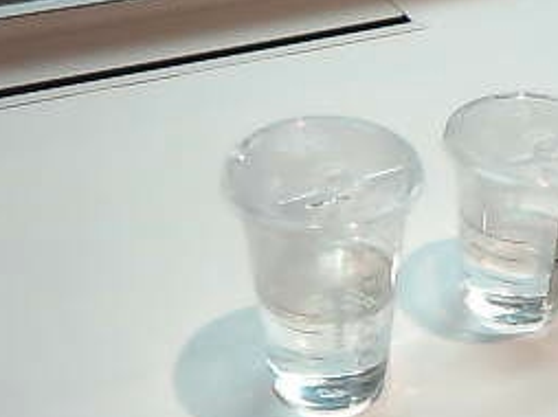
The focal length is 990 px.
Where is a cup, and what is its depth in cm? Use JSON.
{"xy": [319, 185], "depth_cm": 46.9}
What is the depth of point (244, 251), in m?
0.66
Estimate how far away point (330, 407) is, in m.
0.54
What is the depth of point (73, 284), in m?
0.63
